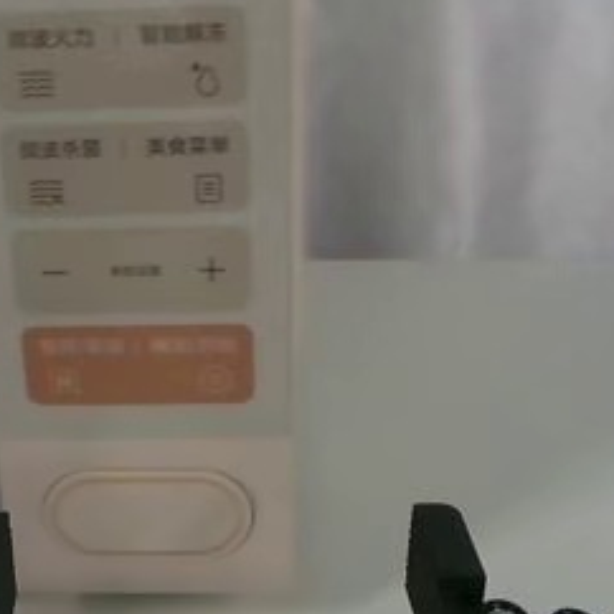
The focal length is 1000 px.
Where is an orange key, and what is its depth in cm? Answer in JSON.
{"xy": [135, 366], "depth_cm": 25.6}
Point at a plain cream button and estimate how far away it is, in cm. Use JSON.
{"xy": [153, 513], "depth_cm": 27.3}
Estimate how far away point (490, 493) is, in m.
0.340
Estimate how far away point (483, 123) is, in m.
0.582
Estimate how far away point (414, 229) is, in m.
0.608
